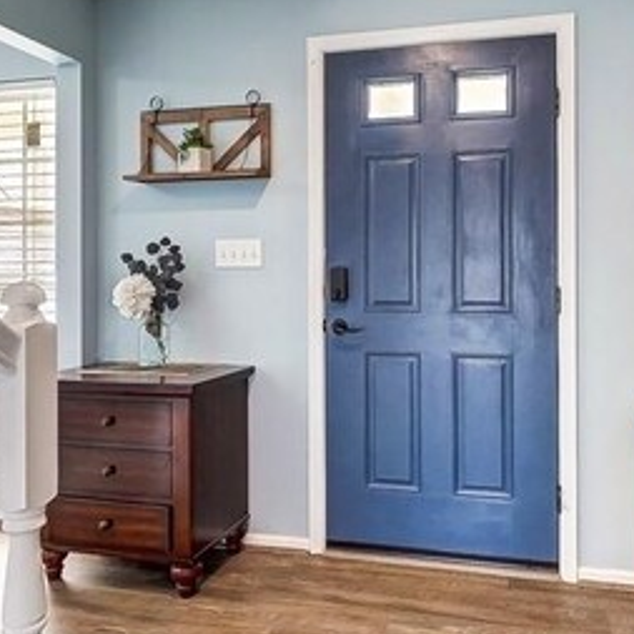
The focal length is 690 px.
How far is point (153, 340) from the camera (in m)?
3.006
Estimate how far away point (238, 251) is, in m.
2.951
